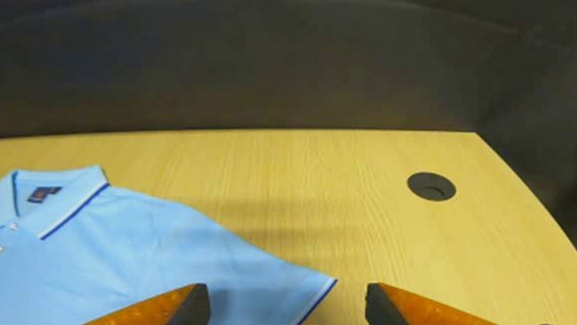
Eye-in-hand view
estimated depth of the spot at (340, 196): 30 centimetres
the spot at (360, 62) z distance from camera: 33 centimetres
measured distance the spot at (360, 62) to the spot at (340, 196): 18 centimetres
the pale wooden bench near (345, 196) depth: 30 centimetres
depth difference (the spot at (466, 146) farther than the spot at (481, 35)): 11 centimetres
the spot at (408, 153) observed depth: 37 centimetres
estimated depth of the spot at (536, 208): 27 centimetres
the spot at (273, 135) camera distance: 39 centimetres
